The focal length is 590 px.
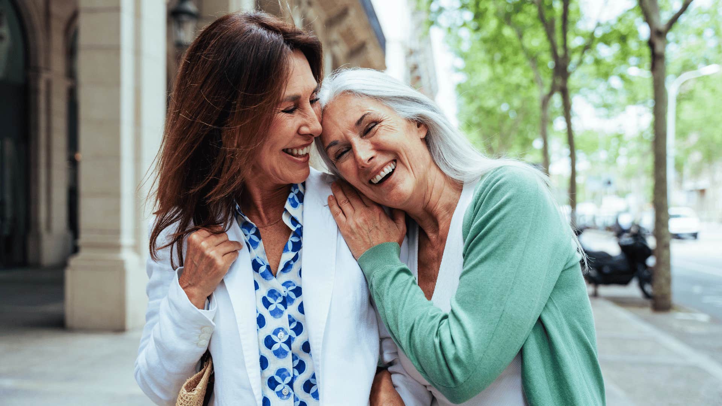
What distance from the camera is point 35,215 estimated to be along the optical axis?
14.5m

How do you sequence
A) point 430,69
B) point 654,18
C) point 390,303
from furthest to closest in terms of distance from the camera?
1. point 430,69
2. point 654,18
3. point 390,303

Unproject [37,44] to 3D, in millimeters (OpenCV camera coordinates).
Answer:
(-7944, -3891, 14430)

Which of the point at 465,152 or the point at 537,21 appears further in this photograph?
the point at 537,21

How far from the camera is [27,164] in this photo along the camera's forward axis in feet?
47.8

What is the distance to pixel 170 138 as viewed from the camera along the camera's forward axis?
6.59 feet

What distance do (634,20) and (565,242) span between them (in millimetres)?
16229

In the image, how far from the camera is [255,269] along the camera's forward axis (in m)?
1.93

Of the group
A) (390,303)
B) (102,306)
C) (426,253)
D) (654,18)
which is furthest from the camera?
(654,18)

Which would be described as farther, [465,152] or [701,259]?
[701,259]

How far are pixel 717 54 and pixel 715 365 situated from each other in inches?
1211

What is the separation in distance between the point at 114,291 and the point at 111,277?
18cm

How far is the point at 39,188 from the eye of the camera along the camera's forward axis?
1456 cm

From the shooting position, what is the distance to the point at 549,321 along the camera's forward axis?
1716 mm

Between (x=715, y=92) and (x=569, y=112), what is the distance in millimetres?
30673

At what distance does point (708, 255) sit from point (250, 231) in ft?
87.2

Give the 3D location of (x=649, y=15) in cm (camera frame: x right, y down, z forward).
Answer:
(487, -317, 991)

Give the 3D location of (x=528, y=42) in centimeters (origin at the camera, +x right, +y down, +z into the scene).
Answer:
(569, -546, 1997)

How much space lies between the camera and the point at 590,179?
40719mm

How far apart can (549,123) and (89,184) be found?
30.9m

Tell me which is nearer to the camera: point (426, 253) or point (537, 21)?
point (426, 253)

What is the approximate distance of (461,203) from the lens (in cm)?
194

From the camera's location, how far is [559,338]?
1711mm
